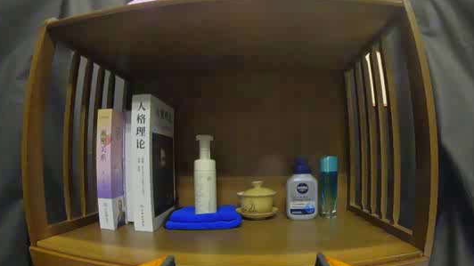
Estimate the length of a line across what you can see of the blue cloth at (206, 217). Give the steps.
Real span ≈ 12.5 cm
Edges: (168, 218), (239, 217)
Apparent span = √((239 − 168)² + (218 − 217)²) = 71 px
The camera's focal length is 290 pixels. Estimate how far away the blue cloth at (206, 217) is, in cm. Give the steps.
Distance from the camera = focal length × real span ÷ apparent span = 290 × 12.5 ÷ 71 = 51.1 cm
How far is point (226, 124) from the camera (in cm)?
66.3
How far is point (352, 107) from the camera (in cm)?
61.1
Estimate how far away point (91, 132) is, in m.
0.49
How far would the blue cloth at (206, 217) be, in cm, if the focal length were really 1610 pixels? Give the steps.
Distance from the camera = focal length × real span ÷ apparent span = 1610 × 12.5 ÷ 71 = 283.5 cm
